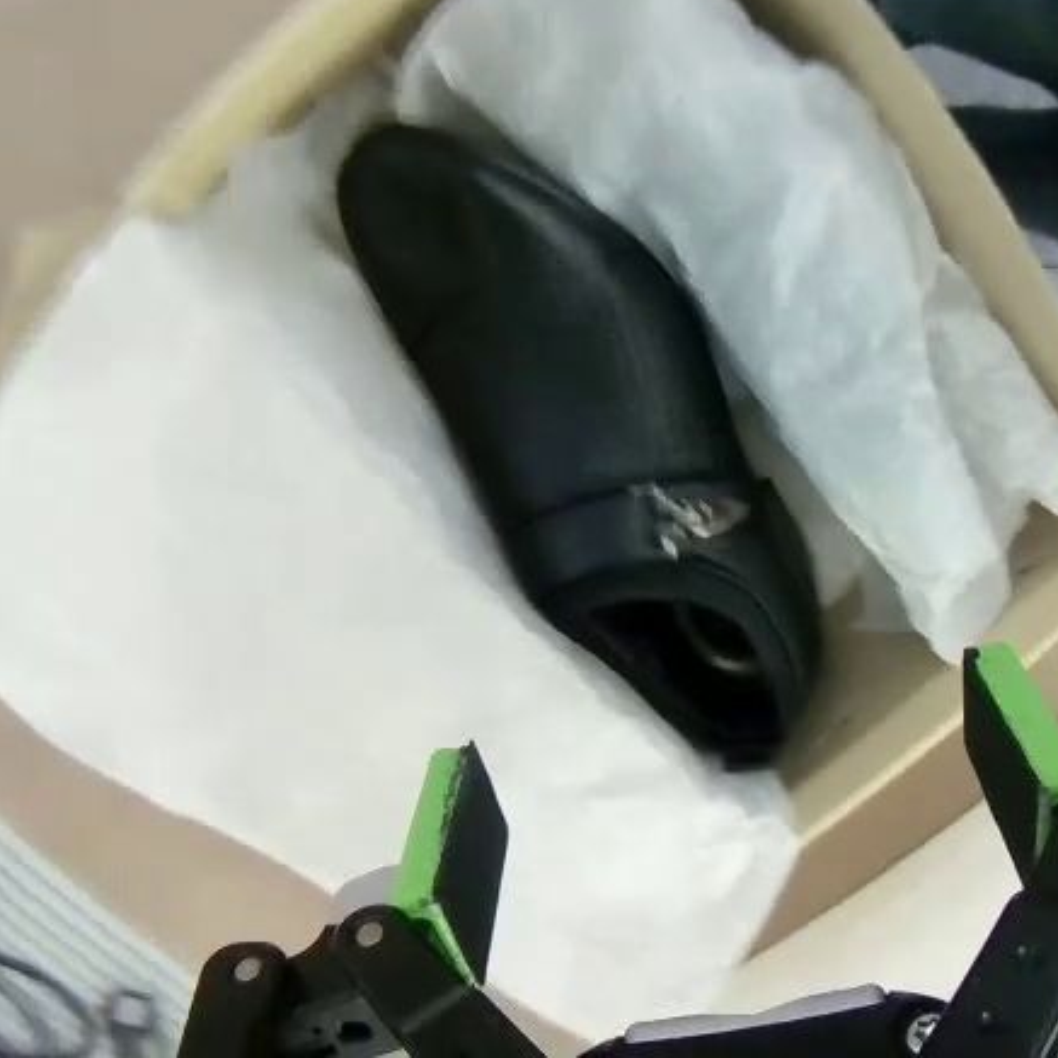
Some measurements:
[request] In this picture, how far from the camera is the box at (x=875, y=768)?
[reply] 12.4 inches
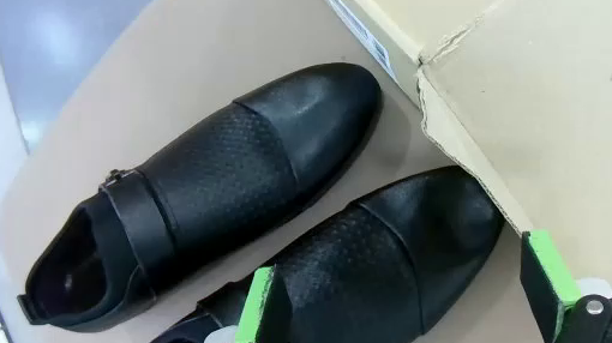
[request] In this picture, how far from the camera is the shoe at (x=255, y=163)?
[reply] 9.5 inches
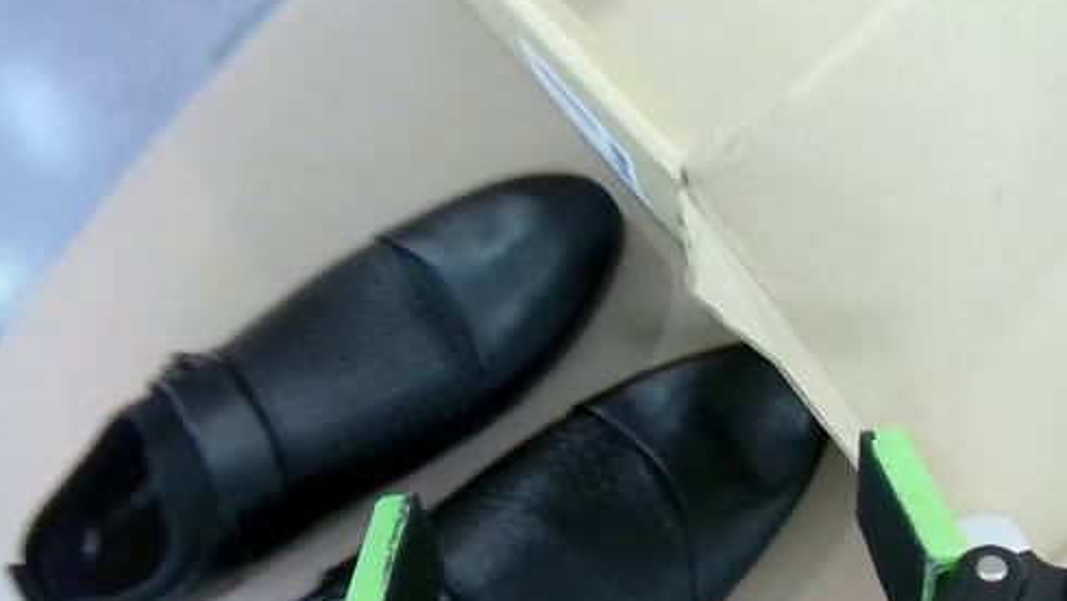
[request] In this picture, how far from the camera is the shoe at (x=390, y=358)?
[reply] 10.4 inches
